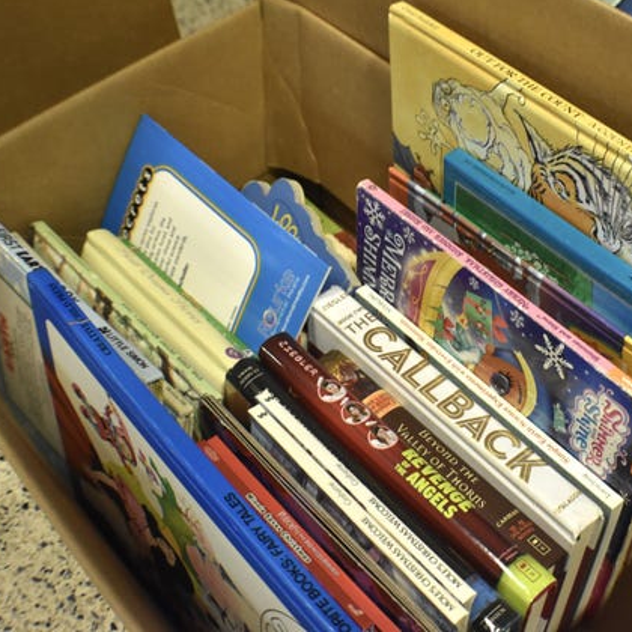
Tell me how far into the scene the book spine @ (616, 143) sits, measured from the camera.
Approximately 71.2 centimeters.
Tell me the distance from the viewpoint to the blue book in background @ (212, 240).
86.0 centimeters or so.
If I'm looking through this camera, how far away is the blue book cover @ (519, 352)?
About 75.2 centimeters.
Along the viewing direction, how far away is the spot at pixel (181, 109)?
Close to 93.9 centimeters.
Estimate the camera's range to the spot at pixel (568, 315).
Its depth is about 74.1 centimeters.
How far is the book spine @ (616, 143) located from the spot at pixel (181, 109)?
Estimated: 34.4 centimeters.
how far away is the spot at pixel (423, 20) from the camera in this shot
It's roughly 79.2 centimeters from the lens.
